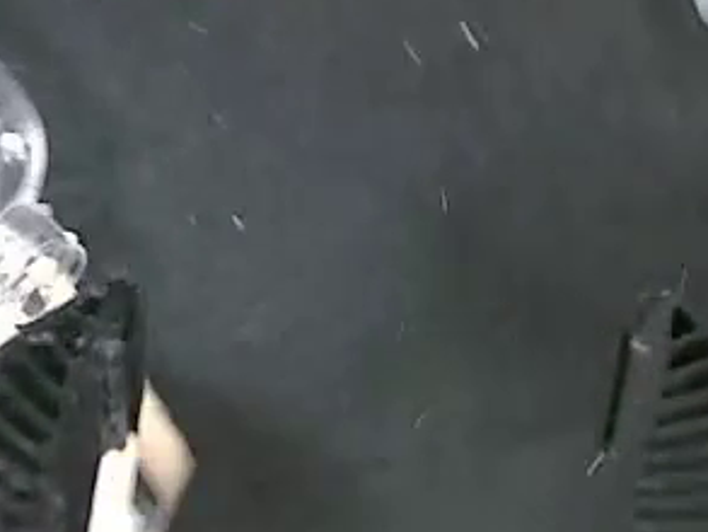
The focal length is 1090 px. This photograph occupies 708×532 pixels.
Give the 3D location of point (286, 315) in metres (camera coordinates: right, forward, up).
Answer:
(-0.014, 0.226, -0.010)

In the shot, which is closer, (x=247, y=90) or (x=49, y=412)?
(x=49, y=412)

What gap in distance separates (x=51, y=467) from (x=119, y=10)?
0.11 m

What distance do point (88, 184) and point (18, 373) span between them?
10.0 cm

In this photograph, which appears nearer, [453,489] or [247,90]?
[247,90]

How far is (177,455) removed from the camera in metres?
0.24

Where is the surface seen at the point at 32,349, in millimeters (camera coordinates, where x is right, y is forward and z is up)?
(-34, 115, -9)

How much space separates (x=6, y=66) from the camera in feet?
0.63

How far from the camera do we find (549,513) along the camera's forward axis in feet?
0.85

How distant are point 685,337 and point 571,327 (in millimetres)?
112

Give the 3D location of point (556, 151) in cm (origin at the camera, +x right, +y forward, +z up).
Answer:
(3.8, 21.0, 2.2)

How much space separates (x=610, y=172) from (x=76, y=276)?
103 mm

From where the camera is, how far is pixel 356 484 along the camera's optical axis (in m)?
0.25

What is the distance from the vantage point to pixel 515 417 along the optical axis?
0.799ft

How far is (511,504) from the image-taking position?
256 mm

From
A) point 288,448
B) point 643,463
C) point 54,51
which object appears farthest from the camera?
point 288,448

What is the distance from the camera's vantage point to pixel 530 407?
0.24m

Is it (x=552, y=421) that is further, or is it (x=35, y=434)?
(x=552, y=421)

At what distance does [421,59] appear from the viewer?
0.651 ft

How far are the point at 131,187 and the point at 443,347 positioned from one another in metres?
0.07

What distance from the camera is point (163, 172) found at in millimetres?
207

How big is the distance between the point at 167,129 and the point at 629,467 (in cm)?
12.2

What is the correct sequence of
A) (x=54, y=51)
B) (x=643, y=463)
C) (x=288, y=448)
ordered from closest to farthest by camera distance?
(x=643, y=463) < (x=54, y=51) < (x=288, y=448)
